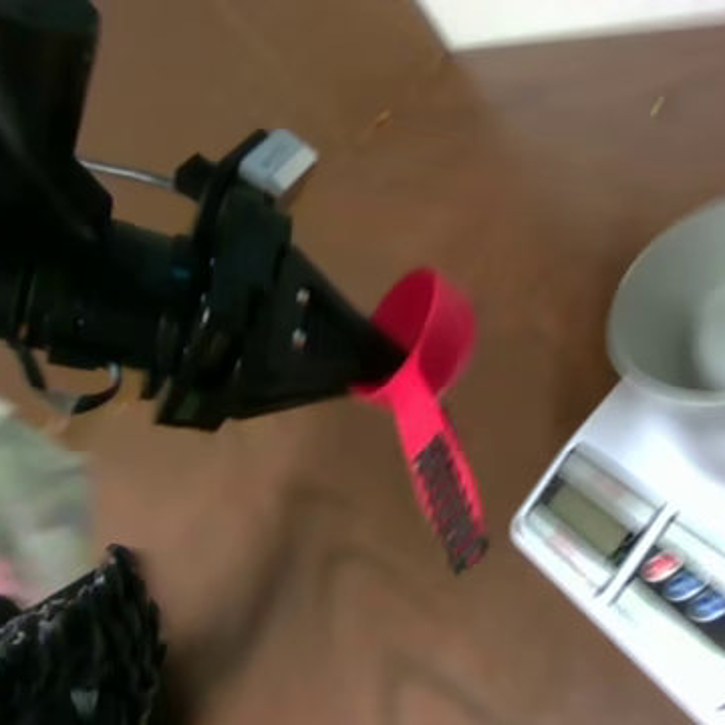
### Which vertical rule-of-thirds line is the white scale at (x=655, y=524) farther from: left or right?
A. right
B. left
B

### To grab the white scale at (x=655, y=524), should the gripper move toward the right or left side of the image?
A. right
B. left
A

